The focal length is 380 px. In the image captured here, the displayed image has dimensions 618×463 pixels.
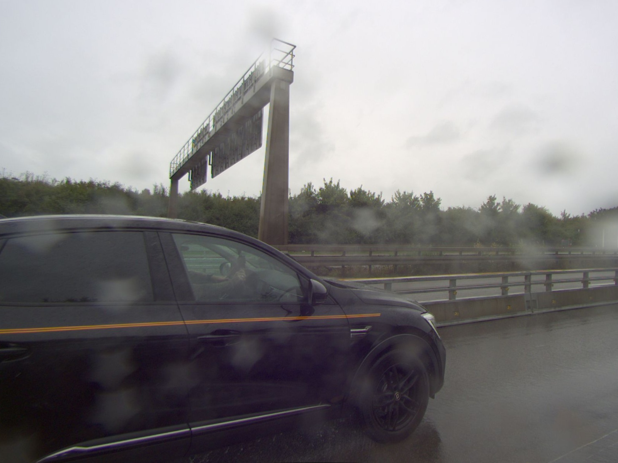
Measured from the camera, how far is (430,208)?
52.3 m

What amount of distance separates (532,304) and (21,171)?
4366cm

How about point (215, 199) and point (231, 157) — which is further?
point (215, 199)

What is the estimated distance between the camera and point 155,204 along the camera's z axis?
36.1 m

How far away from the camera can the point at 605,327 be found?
845 centimetres

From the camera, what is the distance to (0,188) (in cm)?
3238

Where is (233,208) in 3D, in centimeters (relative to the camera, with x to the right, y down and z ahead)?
(-763, -220, 3861)

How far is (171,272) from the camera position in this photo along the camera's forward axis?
2.12 m

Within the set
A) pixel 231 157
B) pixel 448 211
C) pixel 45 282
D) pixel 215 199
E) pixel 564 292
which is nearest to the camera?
pixel 45 282

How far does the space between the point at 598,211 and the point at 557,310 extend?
89013 mm

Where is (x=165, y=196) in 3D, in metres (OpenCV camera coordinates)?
(-13.74, -3.26, 36.92)

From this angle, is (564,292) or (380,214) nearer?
(564,292)

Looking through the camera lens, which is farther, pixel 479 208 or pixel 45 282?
pixel 479 208

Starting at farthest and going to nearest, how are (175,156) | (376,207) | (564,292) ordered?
1. (376,207)
2. (175,156)
3. (564,292)

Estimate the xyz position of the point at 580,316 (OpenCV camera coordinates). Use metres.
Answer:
(6.00, 1.80, 8.24)

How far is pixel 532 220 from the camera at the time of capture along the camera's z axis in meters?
62.5

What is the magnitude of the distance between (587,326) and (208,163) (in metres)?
22.8

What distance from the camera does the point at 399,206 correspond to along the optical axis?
50.2 metres

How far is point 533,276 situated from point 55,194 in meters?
37.9

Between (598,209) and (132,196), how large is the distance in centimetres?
8803

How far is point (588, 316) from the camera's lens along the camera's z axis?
8710 mm

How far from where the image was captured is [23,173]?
36.9 meters

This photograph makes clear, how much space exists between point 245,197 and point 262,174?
107ft
